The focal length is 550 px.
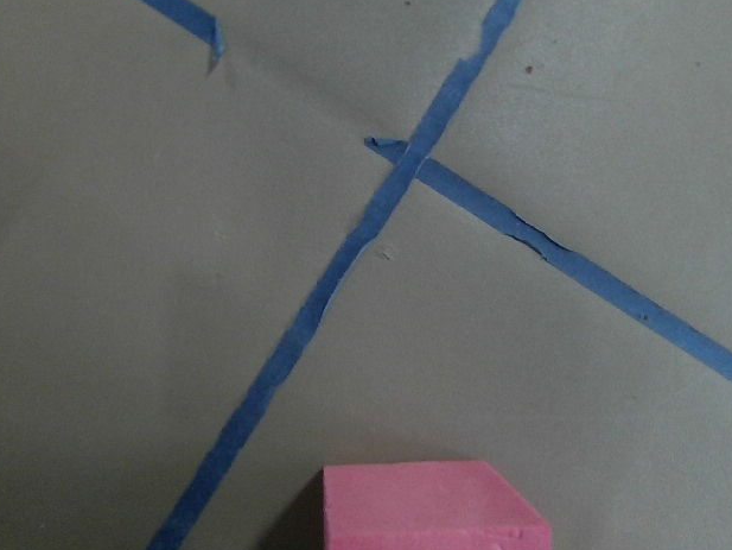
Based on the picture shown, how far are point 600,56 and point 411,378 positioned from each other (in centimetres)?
15.1

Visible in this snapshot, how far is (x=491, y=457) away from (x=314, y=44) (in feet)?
0.569

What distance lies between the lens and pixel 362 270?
0.210m

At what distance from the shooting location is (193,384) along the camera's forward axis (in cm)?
20.3

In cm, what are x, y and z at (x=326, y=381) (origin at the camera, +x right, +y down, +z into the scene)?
(-1.5, 4.0, 20.8)

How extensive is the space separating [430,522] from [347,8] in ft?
0.604

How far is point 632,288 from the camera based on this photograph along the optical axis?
221mm

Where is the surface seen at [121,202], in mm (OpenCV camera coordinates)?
(-90, -27, 202)

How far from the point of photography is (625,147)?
222 mm

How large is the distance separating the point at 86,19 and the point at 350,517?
0.198 m

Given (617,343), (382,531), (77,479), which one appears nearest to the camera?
(382,531)

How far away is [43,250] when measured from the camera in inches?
7.83

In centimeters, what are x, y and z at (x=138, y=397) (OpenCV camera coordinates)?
(-8.3, 4.5, 20.1)

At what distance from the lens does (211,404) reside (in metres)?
0.203

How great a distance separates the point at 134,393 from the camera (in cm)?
20.1

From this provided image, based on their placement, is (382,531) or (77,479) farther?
(77,479)

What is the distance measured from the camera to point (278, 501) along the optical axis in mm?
205

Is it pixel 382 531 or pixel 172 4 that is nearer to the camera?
pixel 382 531

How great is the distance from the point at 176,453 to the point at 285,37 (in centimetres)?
16.1

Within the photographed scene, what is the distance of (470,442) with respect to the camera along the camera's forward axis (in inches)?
8.37

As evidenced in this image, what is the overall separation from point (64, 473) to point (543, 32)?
0.248 m

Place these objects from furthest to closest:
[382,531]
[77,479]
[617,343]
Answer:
[617,343], [77,479], [382,531]

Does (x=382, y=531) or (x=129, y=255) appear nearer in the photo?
(x=382, y=531)
